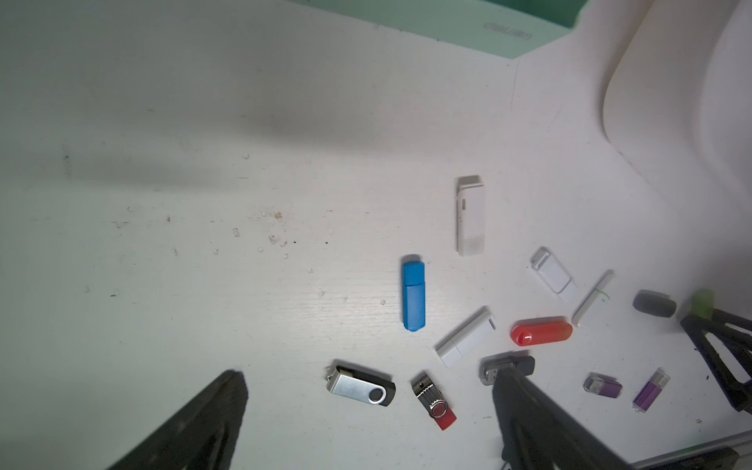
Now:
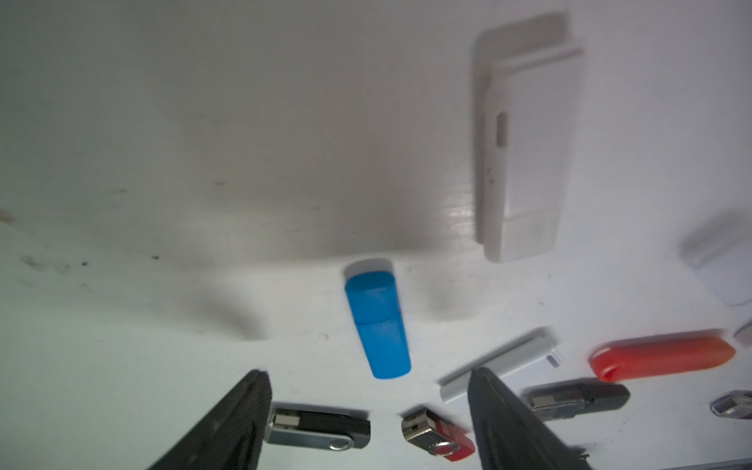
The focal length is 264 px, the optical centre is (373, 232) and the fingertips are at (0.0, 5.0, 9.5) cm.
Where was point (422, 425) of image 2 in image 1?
[426, 384]
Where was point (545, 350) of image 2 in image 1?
[488, 316]
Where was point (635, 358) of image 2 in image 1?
[532, 332]
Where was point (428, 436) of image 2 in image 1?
[430, 393]
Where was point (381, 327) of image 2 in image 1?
[416, 289]
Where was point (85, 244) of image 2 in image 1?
[301, 231]
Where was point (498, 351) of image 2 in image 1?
[466, 322]
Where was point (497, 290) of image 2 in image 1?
[463, 278]
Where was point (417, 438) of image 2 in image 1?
[423, 395]
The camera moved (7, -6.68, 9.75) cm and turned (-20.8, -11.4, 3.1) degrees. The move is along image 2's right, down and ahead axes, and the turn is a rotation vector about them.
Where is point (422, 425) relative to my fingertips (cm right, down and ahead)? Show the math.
In image 1: (426, 384)
Lens distortion: small
With the camera's turn undone = (426, 384) rotated by (20.8, 11.4, -3.1) degrees = (479, 275)
Disparity in y = 275 - 425 = -150 px
Pixels from centre = 275 - 232 = 43 px
Depth = (focal length * move down - pixels from centre * move ahead) / disparity = (264 * (-6.68) - 43 * 9.75) / (-150) = (-1763.52 - 419.25) / (-150) = -2182.77 / (-150) = 14.6 cm
Right of the camera ~ 2.7 cm
Down from the camera ~ 10.1 cm
From the fingertips = (right, down, depth) - fingertips = (2.7, 10.1, 14.6) - (0.0, 5.0, 9.5) = (2.7, 5.1, 5.1) cm
Between the fingers? no
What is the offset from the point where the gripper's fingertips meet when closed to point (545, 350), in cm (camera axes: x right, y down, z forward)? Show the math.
In image 1: (488, 316)
Lens distortion: small
With the camera's turn undone = (488, 316) rotated by (20.8, 11.4, -3.1) degrees = (553, 213)
Disparity in y = 213 - 350 = -137 px
Pixels from centre = 213 - 232 = -19 px
Depth = (focal length * move down - pixels from centre * move ahead) / disparity = (264 * (-6.68) - (-19) * 9.75) / (-137) = (-1763.52 - (-185.25)) / (-137) = -1578.27 / (-137) = 11.5 cm
Right of the camera ~ 7.5 cm
Down from the camera ~ 4.8 cm
From the fingertips = (right, down, depth) - fingertips = (7.5, 4.8, 11.5) - (0.0, 5.0, 9.5) = (7.5, -0.2, 2.0) cm
Between the fingers? no
